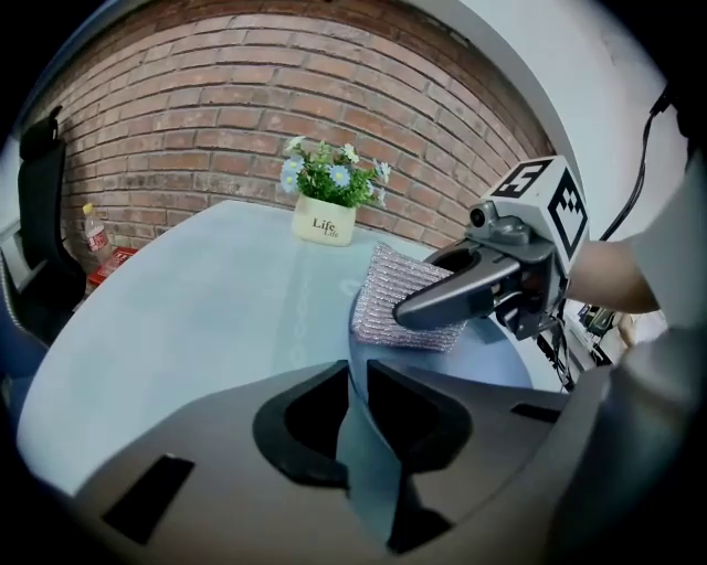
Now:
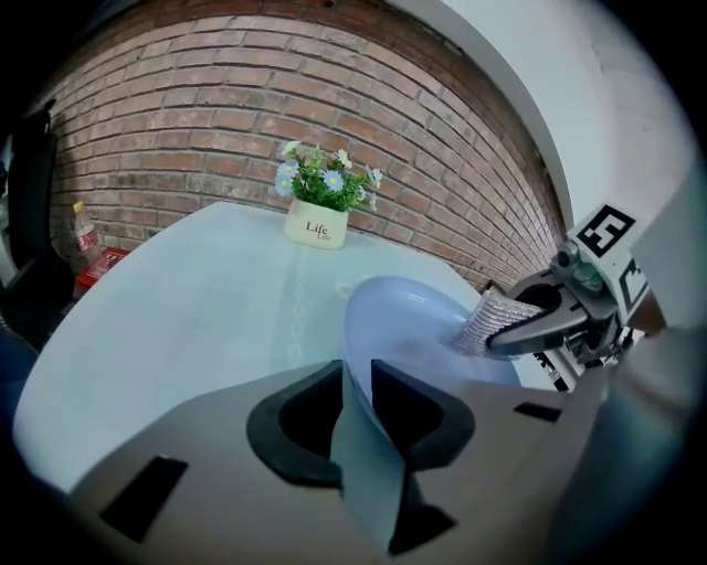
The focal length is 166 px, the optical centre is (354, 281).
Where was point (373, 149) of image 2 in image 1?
[382, 143]
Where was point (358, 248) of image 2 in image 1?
[366, 245]
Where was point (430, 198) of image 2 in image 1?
[441, 193]
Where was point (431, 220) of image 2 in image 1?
[443, 216]
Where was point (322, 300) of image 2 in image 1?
[327, 299]
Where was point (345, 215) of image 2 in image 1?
[352, 211]
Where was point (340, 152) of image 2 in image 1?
[346, 147]
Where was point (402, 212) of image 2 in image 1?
[413, 208]
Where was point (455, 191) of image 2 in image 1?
[467, 186]
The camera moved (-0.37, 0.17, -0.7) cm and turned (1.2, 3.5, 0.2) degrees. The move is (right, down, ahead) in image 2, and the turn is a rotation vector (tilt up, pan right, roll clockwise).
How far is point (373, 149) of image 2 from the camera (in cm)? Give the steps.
In image 1: (382, 143)
Lens distortion: too large to triangulate
Depth by eye ≈ 37.1 cm
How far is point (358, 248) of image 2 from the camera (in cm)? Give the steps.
In image 1: (366, 245)
Lens distortion: small
With the camera's turn undone = (366, 245) rotated by (-1.2, -3.5, -0.2) degrees = (356, 249)
Parallax in x = 356 - 358 = -2 px, too small to triangulate
Depth by eye ≈ 38.3 cm
